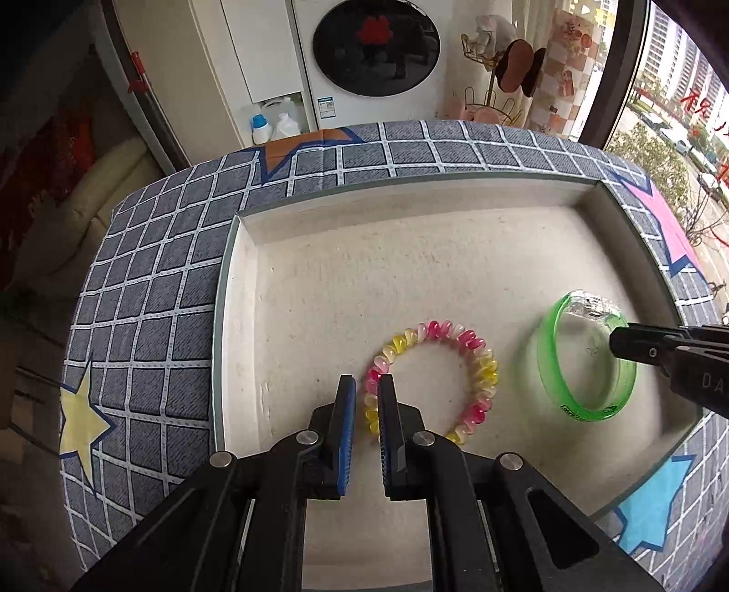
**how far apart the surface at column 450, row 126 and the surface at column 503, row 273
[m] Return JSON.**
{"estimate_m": 0.180}

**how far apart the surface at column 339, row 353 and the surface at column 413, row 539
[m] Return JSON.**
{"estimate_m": 0.107}

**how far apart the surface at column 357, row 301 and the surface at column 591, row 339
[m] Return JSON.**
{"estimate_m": 0.151}

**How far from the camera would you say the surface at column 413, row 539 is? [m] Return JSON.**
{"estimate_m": 0.103}

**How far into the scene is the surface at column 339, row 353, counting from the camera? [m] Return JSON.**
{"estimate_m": 0.148}

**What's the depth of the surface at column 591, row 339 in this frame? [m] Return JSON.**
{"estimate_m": 0.136}

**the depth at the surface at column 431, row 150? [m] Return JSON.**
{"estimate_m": 0.222}

